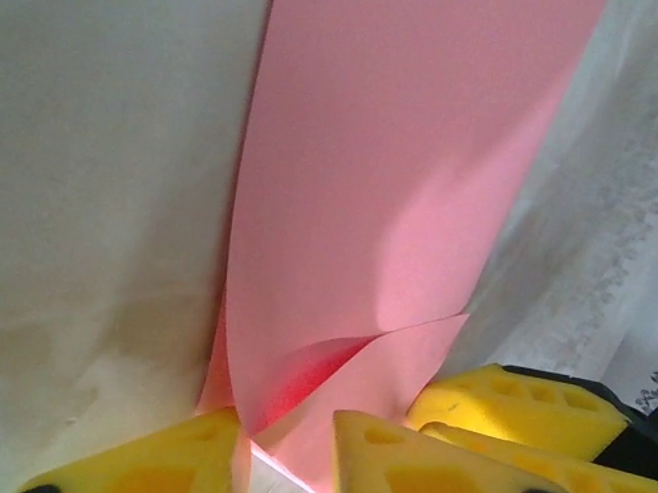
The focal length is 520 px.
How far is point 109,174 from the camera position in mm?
59

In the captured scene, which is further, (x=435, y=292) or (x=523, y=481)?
(x=435, y=292)

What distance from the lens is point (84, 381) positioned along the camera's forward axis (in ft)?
0.225

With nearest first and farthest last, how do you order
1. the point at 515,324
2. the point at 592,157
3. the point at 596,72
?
the point at 596,72 < the point at 592,157 < the point at 515,324

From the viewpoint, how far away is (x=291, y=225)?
0.282 ft

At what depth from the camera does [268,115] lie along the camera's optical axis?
7.3 cm

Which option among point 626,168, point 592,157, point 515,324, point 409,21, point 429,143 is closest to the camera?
point 409,21

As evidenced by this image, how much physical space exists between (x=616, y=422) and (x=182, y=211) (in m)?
0.156

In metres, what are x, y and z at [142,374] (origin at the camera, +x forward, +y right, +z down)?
(0.076, -0.028, 0.019)

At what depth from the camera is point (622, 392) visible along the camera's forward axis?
25.49 inches

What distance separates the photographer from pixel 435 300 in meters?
0.145

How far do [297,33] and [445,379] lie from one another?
13.8 centimetres

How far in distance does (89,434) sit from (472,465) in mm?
54

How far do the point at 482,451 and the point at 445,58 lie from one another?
0.100 m

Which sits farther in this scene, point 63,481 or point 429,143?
point 429,143

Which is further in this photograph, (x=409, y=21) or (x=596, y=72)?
(x=596, y=72)

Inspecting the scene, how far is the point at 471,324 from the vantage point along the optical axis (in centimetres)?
18.1

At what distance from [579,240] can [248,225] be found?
20.5 cm

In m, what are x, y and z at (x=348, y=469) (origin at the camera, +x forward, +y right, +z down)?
(0.072, 0.003, 0.031)

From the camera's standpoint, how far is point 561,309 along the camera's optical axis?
0.276 m

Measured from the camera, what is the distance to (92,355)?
0.068 meters

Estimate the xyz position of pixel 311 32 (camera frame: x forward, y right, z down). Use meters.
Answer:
(0.073, -0.003, -0.030)
